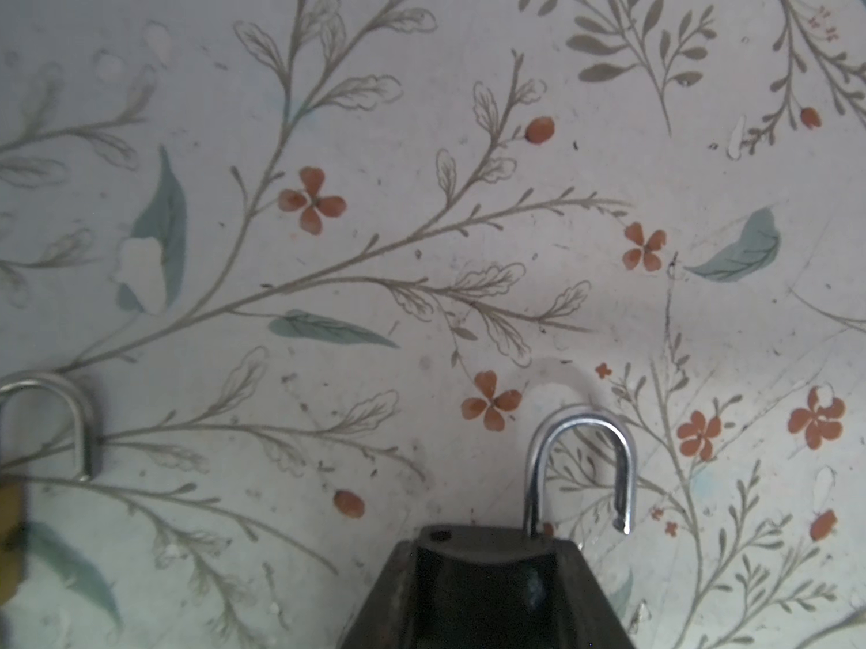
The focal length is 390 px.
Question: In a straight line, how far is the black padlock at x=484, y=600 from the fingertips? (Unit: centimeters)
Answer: 1.3 cm

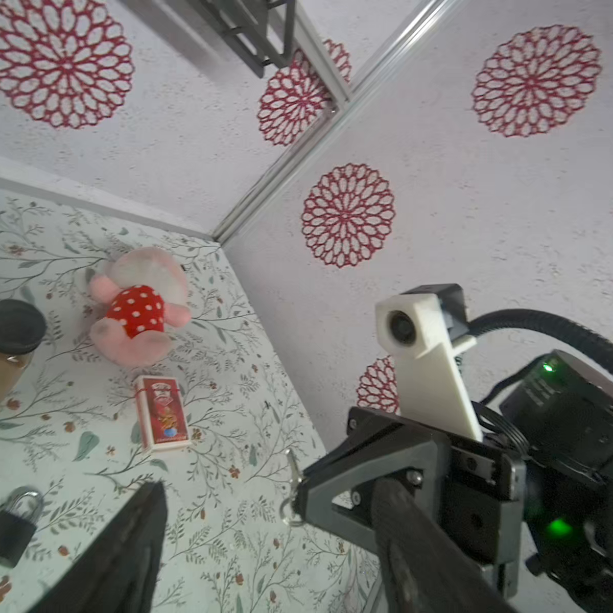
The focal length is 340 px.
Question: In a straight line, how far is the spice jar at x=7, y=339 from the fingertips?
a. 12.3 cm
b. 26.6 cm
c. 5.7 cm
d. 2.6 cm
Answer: b.

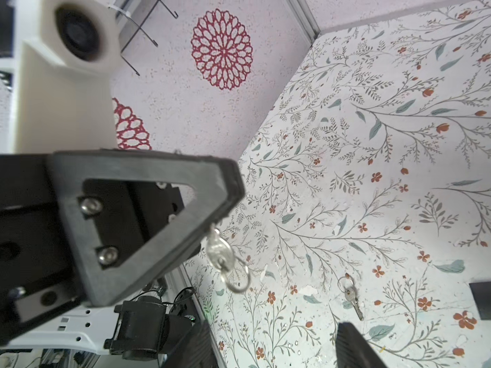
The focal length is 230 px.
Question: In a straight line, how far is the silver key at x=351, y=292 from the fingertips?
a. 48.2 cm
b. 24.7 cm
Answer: b.

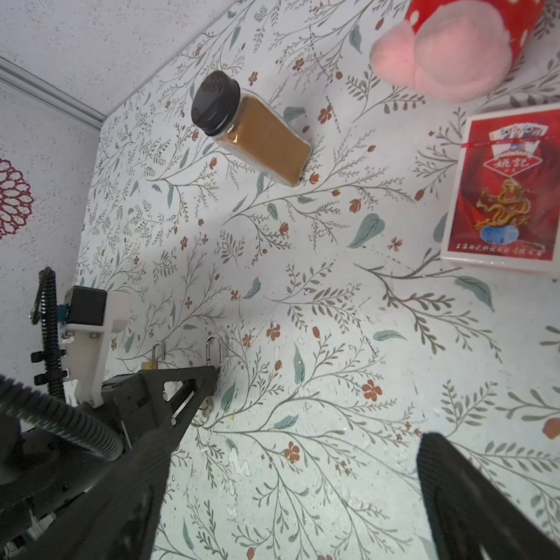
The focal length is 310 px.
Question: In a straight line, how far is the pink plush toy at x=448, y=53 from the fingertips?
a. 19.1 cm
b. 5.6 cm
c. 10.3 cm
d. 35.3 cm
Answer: a.

